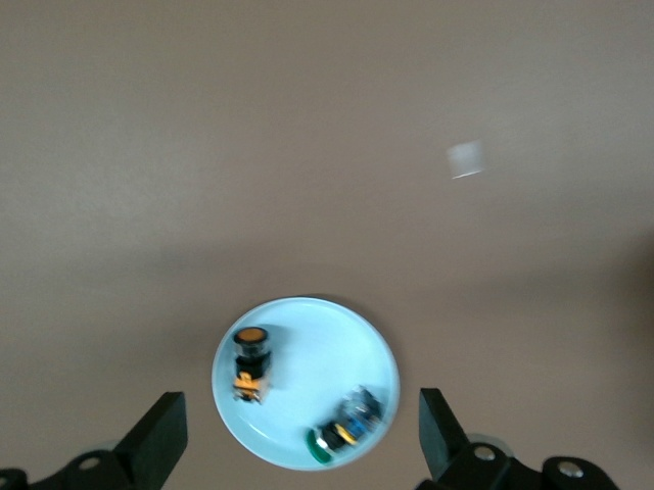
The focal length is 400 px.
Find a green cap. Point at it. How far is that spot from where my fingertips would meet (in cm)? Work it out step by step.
Where the fingertips would meet: pixel (305, 399), depth ≈ 16.4 cm
Green cap: pixel (319, 453), depth ≈ 38.9 cm
Ahead = object depth − fingertip depth = 38.9 − 16.4 = 22.5 cm
Right of the fingertips ≈ 0.0 cm
Down from the fingertips ≈ 14.0 cm
Straight-line distance = √(ahead² + right² + down²) = √(22.5² + 0.0² + 14.0²) = 26.5 cm
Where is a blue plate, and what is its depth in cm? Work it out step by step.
Position in the image: (328, 351)
Opposite edges: (213, 383), (399, 383)
Span in the image = 399 − 213 = 186 px
True span ≈ 18.7 cm
Distance from the camera = focal length × true span / span in the image = 400 × 18.7 / 186 = 40.2 cm
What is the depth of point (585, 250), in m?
0.38
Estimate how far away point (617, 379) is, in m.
0.39
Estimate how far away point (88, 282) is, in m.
0.41
